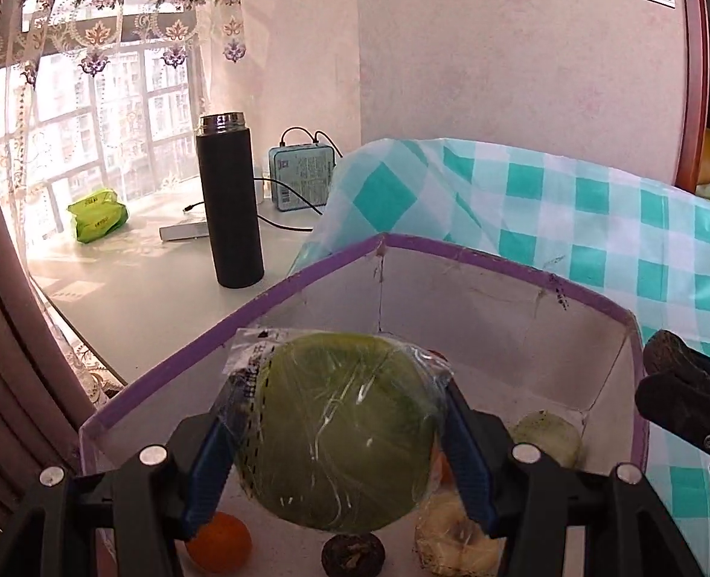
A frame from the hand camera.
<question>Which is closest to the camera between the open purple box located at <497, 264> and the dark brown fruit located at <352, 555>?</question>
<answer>The dark brown fruit</answer>
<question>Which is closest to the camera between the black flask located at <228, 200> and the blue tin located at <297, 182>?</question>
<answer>The black flask</answer>
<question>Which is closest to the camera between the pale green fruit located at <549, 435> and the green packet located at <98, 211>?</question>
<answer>The pale green fruit</answer>
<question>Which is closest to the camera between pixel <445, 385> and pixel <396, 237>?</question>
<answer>Pixel <445, 385></answer>
